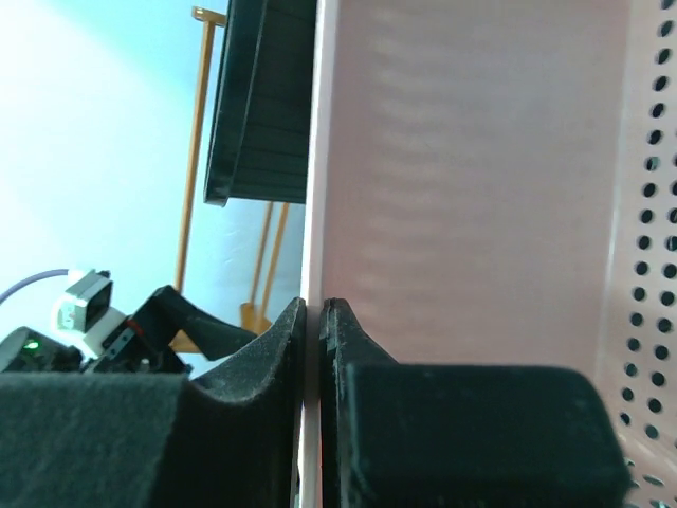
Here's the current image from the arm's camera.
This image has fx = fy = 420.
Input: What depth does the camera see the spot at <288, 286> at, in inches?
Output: Somewhere near 34.5 in.
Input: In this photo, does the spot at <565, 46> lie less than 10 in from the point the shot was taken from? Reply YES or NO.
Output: YES
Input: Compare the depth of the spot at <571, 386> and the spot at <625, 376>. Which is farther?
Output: My answer is the spot at <625, 376>.
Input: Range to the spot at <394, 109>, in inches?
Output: Close to 7.6 in.
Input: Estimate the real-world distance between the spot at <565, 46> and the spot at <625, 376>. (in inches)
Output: My estimate is 6.5 in.
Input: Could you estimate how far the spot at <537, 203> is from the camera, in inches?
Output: Around 7.9 in.
